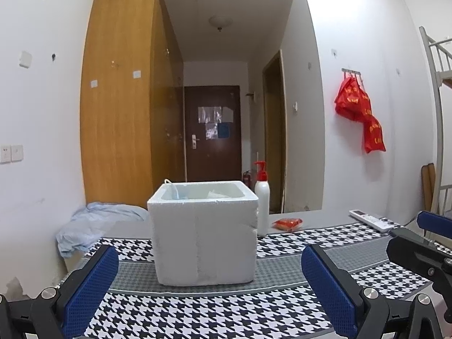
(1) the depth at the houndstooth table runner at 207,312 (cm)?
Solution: about 30.0 cm
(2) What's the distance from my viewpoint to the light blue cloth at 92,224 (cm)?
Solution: about 127.7 cm
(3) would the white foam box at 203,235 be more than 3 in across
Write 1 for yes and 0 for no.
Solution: 1
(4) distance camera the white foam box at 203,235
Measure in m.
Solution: about 0.348 m
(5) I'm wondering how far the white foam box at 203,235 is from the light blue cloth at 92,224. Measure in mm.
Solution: about 1209 mm
